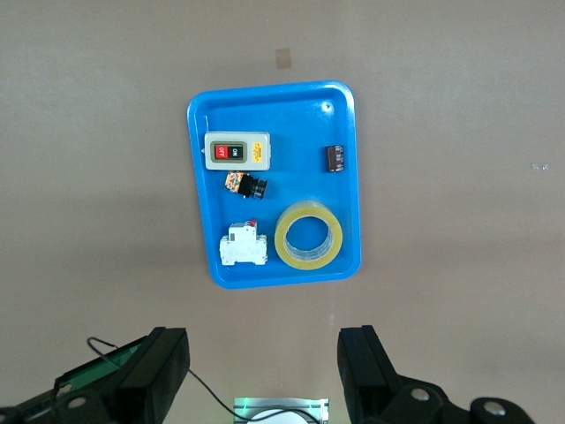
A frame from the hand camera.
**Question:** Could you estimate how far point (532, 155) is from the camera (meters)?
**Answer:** Looks like 0.585 meters.

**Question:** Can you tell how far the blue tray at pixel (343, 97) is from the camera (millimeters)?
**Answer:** I'd say 536 millimeters.

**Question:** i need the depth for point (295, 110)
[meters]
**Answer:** Around 0.564 meters.

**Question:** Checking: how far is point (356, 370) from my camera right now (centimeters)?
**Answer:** Somewhere near 13.9 centimeters.

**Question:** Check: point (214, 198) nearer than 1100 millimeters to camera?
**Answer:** Yep.

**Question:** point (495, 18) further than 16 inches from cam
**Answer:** Yep.

